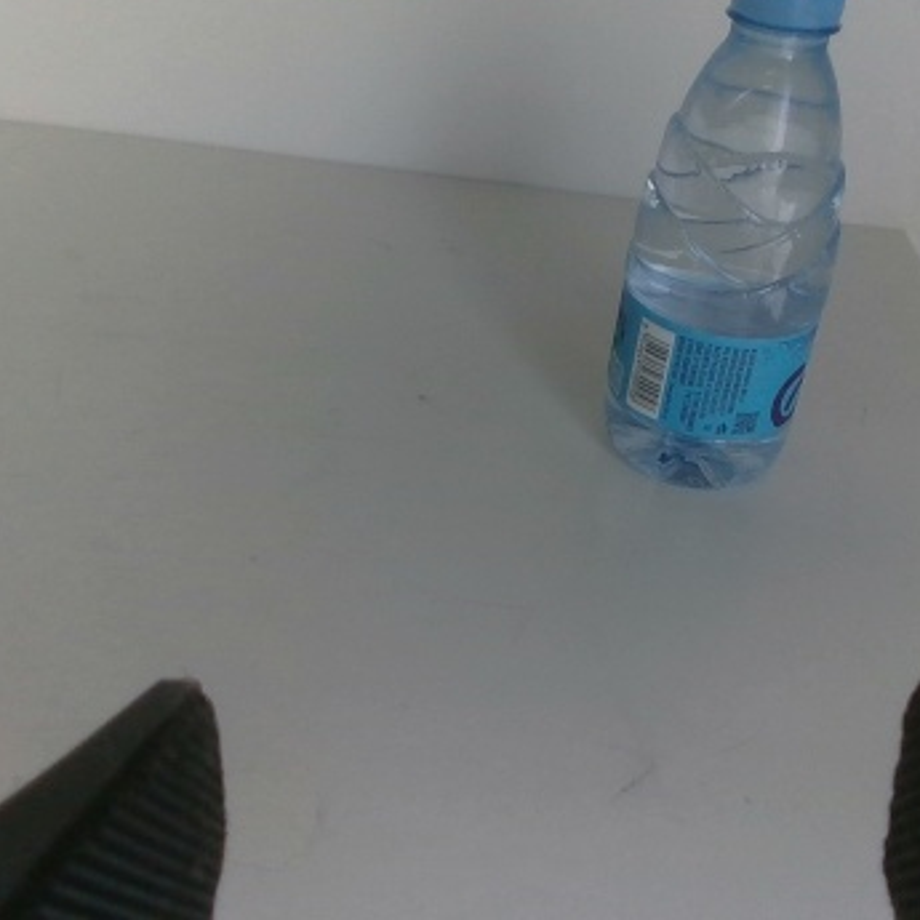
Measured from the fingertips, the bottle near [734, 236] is 27 cm away.
